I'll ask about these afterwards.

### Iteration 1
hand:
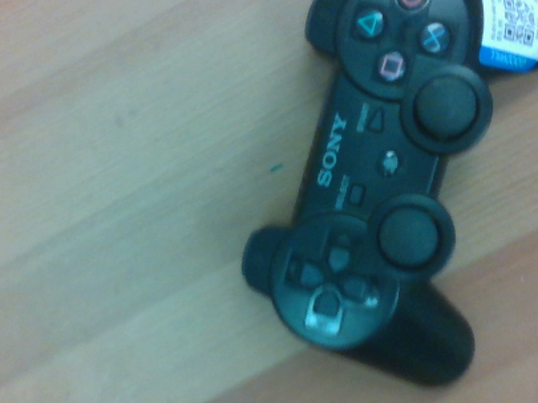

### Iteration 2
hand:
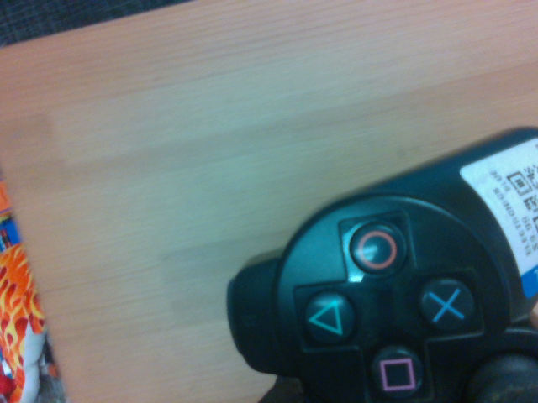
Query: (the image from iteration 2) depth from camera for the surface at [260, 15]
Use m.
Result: 0.24 metres
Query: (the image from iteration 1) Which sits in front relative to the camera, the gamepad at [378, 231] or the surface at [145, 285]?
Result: The gamepad at [378, 231]
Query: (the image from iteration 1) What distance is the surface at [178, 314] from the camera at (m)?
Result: 0.31 metres
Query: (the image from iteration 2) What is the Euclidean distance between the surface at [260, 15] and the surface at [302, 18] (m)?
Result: 0.02 metres
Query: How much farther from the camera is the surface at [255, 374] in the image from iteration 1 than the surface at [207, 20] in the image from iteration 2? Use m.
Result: 0.06 metres
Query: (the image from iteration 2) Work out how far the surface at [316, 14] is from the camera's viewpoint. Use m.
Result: 0.24 metres
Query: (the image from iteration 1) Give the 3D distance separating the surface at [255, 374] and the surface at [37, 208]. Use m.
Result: 0.10 metres
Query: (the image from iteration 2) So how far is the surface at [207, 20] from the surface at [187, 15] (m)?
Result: 0.01 metres
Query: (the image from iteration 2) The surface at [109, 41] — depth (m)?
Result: 0.25 metres
